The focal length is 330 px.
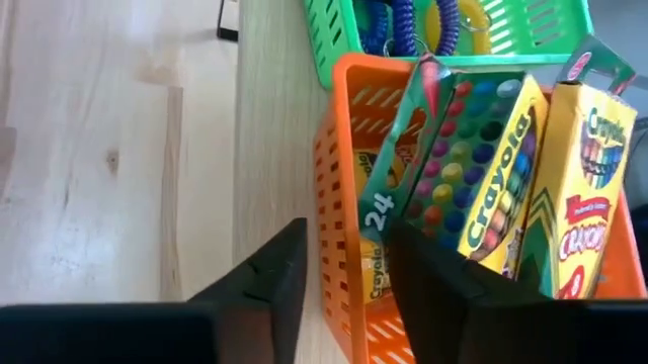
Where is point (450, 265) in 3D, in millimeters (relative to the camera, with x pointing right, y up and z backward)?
(28, -18, -72)

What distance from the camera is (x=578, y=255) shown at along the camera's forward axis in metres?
0.13

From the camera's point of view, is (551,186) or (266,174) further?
(266,174)

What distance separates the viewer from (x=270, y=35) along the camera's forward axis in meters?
0.16

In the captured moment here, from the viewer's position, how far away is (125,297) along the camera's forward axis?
244 mm

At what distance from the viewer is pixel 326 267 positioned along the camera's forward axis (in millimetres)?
133

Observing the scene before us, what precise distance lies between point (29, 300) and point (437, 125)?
281 millimetres

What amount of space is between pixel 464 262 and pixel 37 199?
285mm

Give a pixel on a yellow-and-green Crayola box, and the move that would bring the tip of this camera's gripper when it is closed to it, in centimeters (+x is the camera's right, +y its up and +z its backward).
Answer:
[495,192], offset (4.7, 1.5, 0.1)

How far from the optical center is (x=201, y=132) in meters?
0.28

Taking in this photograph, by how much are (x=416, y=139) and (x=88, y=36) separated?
28.4 centimetres

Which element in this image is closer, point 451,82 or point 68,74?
point 451,82

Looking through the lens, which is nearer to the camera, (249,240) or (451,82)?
(451,82)

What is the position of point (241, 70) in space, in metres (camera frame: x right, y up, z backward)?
(-0.039, 0.053, -0.157)

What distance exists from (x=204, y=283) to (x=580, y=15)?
1.023 feet

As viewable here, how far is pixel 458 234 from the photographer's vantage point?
0.335 ft

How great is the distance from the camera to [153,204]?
0.26 metres

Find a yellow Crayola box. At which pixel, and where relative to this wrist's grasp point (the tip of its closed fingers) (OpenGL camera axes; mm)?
(585,173), offset (89, 22, -15)

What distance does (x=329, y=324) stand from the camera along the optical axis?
0.14 meters

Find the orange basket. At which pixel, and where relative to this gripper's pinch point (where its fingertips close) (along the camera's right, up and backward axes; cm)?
(339, 202), offset (-0.5, 1.2, 0.1)
